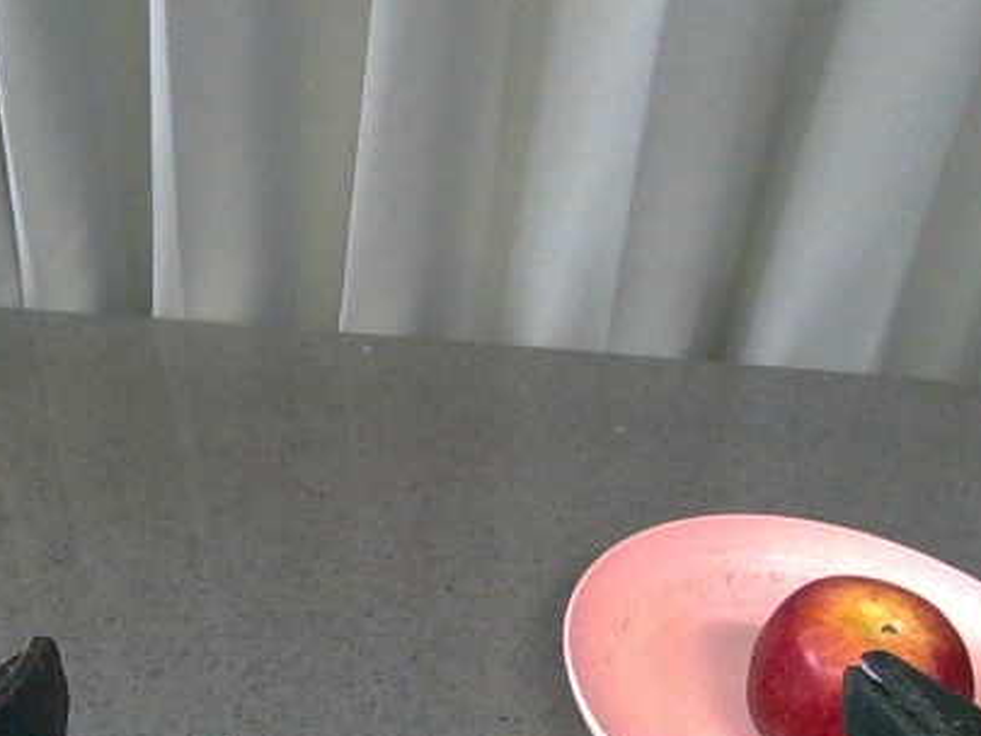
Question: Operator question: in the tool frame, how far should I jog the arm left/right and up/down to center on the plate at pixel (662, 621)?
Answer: 14.0 centimetres right, then 22.6 centimetres down

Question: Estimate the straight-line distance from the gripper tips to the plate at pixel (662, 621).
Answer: 39.5 centimetres

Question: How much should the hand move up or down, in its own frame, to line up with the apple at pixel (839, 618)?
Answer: 16.2 centimetres down

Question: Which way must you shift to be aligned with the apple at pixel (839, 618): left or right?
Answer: right

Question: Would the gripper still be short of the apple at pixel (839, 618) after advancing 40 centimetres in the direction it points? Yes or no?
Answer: no

